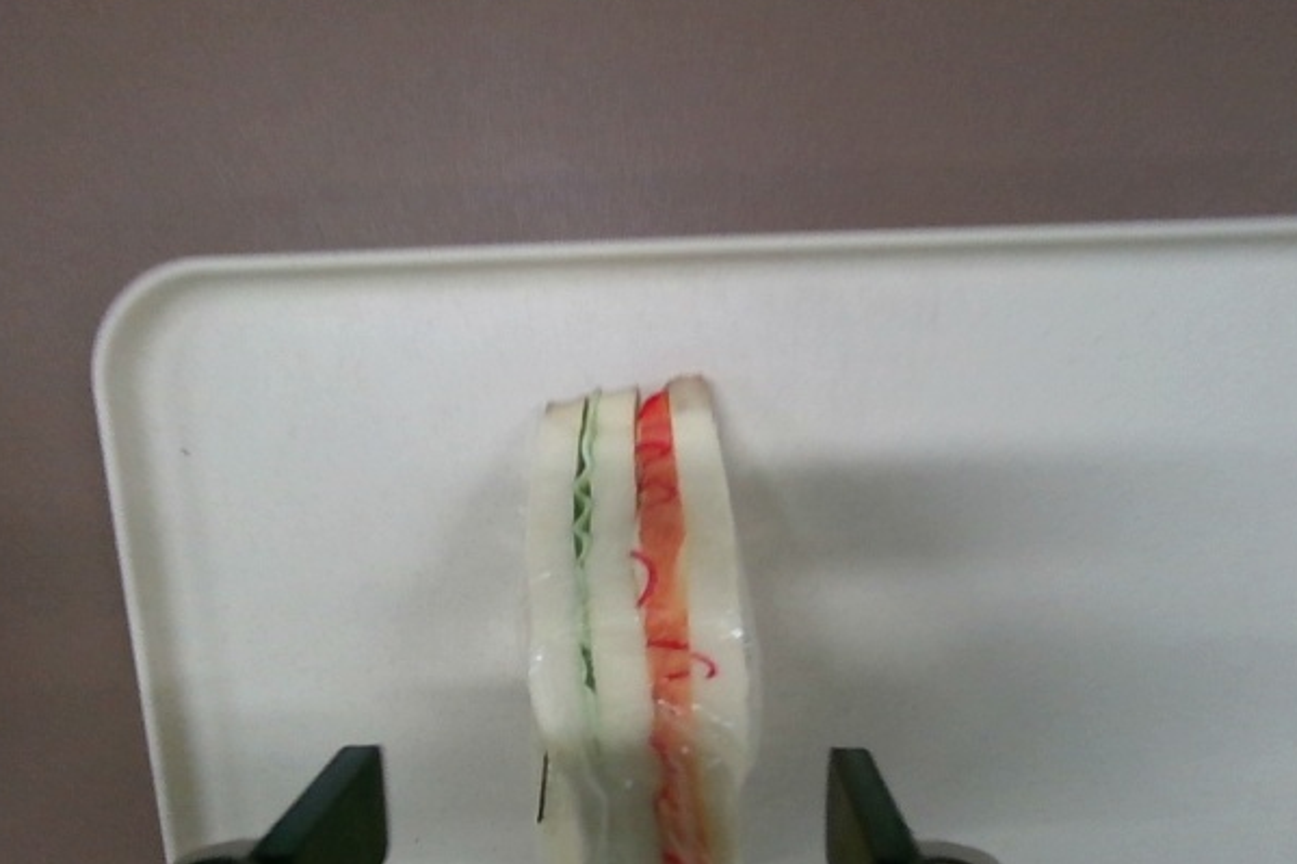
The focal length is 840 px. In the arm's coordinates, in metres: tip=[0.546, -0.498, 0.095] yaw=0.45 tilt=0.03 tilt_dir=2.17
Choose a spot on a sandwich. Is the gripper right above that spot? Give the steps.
Sandwich: at (637, 661)
Spot straight below the gripper: (613, 759)
Offset right in the picture ≈ 0.004 m
Offset up in the picture ≈ 0.017 m
Picture right, in the arm's axes = (cos(yaw), sin(yaw)) = (cos(0.45), sin(0.45)) = (0.900, 0.435)
Picture up, in the arm's axes = (-sin(yaw), cos(yaw)) = (-0.435, 0.900)
Move = offset right × picture right + offset up × picture up = 0.004 × (0.900, 0.435) + 0.017 × (-0.435, 0.900) = (-0.004, 0.017) m
Goal = tip + move = (0.546, -0.498) + (-0.004, 0.017) = (0.542, -0.481) m
Distance to move = √((-0.004)² + 0.017²) = 0.017 m
Lined up (within 0.02 m)? 0.017 < 0.02, so yes
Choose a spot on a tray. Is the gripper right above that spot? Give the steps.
Tray: at (1059, 512)
Spot straight below the gripper: (613, 759)
Offset right in the picture ≈ 0.125 m
Offset up in the picture ≈ 0.035 m
Picture right, in the arm's axes = (cos(yaw), sin(yaw)) = (cos(0.45), sin(0.45)) = (0.900, 0.435)
Picture up, in the arm's axes = (-sin(yaw), cos(yaw)) = (-0.435, 0.900)
Move = offset right × picture right + offset up × picture up = 0.125 × (0.900, 0.435) + 0.035 × (-0.435, 0.900) = (0.097, 0.086) m
Goal = tip + move = (0.546, -0.498) + (0.097, 0.086) = (0.643, -0.412) m
Distance to move = √(0.097² + 0.086²) = 0.130 m
Lined up (within 0.02 m)? 0.130 ≥ 0.02, so no
